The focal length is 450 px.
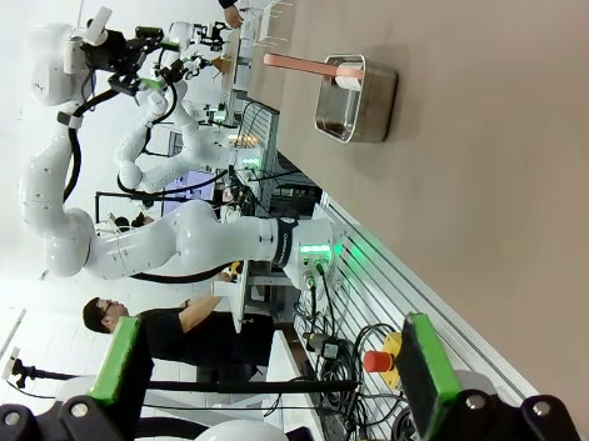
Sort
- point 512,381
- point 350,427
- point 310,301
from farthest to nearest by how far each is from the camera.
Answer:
point 310,301
point 350,427
point 512,381

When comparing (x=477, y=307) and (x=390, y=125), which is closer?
(x=477, y=307)

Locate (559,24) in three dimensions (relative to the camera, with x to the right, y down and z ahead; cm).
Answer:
(23.0, -16.7, 31.8)

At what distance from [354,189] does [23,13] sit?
14.107 feet

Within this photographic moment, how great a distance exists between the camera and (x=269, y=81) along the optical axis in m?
2.318

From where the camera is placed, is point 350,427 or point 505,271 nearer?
point 505,271

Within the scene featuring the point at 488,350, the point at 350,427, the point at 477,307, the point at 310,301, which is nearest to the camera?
the point at 477,307

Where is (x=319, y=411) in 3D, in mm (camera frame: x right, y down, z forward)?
(65, 482, 1072)

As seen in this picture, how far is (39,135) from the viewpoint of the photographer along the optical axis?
12.738 ft

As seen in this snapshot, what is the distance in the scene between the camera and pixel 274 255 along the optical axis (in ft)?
3.714

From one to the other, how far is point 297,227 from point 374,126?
0.564 m

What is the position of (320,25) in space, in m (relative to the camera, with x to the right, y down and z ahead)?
(0.061, -0.439, 0.955)

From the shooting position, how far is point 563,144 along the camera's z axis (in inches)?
12.65

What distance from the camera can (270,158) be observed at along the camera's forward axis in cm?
213.2

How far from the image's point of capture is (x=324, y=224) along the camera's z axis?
1175mm

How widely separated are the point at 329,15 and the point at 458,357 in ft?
2.370

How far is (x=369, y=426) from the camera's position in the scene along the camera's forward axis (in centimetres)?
85.9

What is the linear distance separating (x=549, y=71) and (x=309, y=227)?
2.804ft

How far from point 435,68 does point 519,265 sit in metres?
0.269

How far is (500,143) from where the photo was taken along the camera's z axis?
398mm

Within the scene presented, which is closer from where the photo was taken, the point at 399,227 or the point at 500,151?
the point at 500,151

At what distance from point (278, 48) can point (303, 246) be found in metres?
1.372

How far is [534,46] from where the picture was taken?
1.148 feet
